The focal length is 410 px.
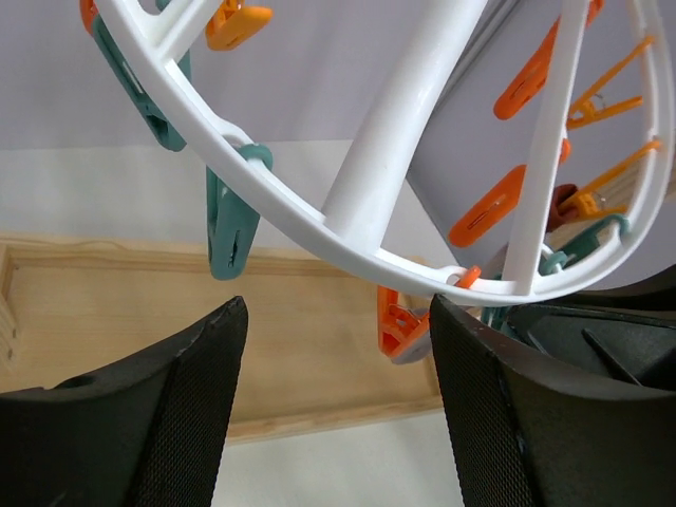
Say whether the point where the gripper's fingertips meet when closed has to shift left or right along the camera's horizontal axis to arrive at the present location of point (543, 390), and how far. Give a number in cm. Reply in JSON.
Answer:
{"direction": "right", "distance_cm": 3.5}

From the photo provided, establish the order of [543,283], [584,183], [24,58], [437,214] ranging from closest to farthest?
[543,283] < [24,58] < [584,183] < [437,214]

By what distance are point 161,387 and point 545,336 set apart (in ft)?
0.588

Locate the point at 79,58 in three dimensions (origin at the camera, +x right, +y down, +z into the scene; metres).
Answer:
(-0.304, -0.230, 0.475)

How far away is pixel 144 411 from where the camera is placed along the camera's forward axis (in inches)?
2.89

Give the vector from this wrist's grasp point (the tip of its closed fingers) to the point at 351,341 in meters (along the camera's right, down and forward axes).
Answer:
(0.016, 0.106, 0.451)

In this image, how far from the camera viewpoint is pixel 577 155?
66.9 cm

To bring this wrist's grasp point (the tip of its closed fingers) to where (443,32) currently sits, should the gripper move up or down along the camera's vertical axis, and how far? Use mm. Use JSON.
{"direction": "up", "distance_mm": 94}

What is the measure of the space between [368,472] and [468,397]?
475 mm

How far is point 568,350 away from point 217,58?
552 millimetres

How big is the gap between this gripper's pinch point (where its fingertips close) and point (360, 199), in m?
0.040

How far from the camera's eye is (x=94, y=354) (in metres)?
0.452

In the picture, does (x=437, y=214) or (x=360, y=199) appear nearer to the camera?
(x=360, y=199)

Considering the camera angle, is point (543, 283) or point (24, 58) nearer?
point (543, 283)

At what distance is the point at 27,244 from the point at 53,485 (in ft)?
1.612

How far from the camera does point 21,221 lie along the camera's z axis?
0.496 m

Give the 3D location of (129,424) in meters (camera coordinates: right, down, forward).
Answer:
(-0.035, 0.028, 0.068)

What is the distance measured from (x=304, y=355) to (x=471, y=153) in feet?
1.747

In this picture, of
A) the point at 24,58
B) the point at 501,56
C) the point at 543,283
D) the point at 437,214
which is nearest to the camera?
the point at 543,283

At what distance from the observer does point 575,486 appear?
6.4 cm

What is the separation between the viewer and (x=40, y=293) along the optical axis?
460 mm

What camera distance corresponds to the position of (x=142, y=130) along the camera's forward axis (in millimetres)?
603

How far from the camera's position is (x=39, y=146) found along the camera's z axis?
1.805 ft

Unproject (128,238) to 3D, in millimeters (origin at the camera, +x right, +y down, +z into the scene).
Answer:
(-282, -24, 542)

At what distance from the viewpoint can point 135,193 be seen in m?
0.581

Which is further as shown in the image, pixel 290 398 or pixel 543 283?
pixel 290 398

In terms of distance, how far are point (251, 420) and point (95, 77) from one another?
0.458 meters
